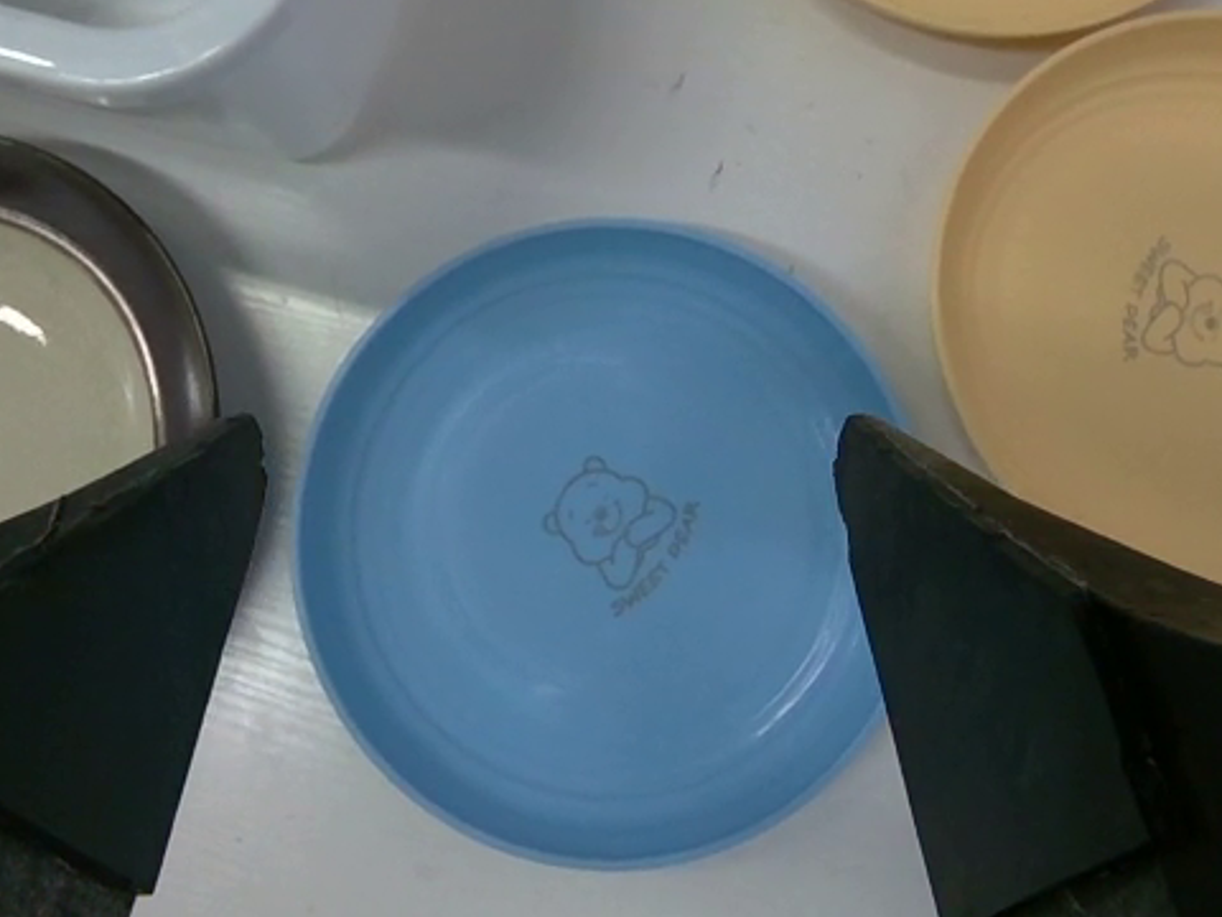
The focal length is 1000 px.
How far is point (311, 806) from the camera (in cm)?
32.6
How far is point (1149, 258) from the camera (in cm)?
34.3
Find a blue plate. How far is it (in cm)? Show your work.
Pixel: (579, 615)
Opposite edges: (575, 862), (609, 224)
Size in pixels = √((609 - 575)² + (862 - 224)²) = 639 px
Physical size ≈ 20.1 cm
Distance = focal length × physical size / size in pixels = 1000 × 20.1 / 639 = 31.5 cm
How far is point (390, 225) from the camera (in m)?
0.36
